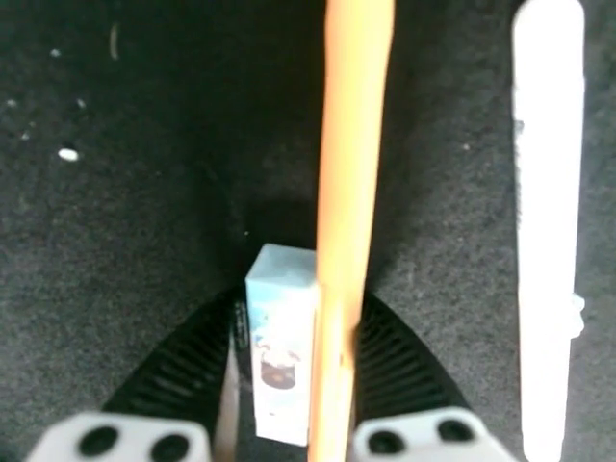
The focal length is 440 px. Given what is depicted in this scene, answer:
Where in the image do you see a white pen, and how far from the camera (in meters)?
(547, 220), 0.118 meters

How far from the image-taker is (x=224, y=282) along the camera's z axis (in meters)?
0.14

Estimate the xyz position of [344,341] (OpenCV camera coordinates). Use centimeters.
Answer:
(1.0, 2.9, 10.9)

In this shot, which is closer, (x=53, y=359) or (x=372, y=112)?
(x=372, y=112)

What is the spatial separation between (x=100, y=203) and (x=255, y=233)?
0.147 feet

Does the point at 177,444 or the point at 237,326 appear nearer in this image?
the point at 177,444

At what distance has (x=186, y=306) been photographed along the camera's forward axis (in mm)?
143

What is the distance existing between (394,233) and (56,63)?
97mm

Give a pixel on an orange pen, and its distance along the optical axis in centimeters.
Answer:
(353, 144), 8.6 centimeters

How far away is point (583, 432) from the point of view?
0.524ft

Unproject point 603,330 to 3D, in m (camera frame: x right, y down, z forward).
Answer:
(0.092, 0.033, 0.134)

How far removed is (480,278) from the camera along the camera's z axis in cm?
12.9

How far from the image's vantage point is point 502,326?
13.8 centimetres

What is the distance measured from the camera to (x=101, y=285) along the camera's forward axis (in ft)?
0.46

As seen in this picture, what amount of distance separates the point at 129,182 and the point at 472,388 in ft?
0.43

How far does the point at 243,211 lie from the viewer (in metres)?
0.12

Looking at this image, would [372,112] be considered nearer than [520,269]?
Yes

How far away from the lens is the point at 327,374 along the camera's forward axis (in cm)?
11.5

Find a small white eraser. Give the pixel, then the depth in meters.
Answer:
(279,346), 0.121 meters

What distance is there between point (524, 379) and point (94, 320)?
14.6 centimetres
